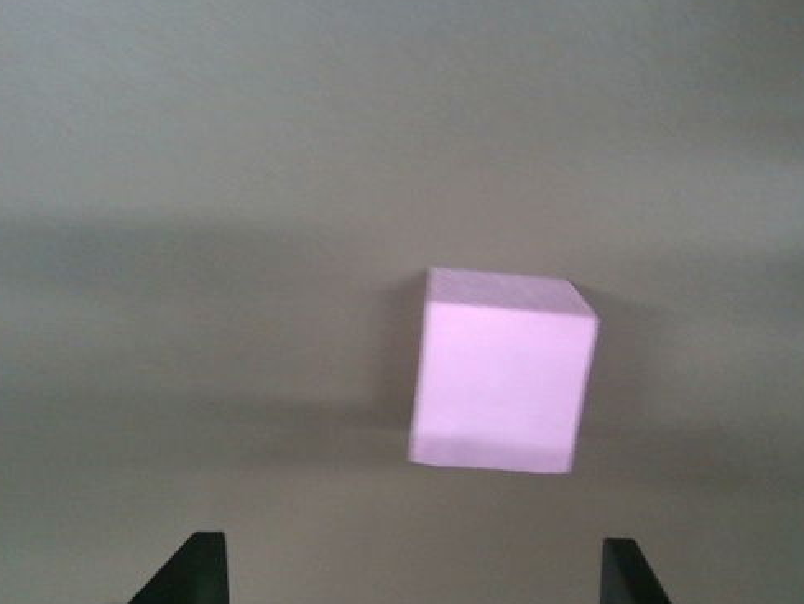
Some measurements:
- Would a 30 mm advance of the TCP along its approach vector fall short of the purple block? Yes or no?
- Yes.
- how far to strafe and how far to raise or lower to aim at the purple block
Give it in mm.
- Right: 28 mm, then up: 53 mm.
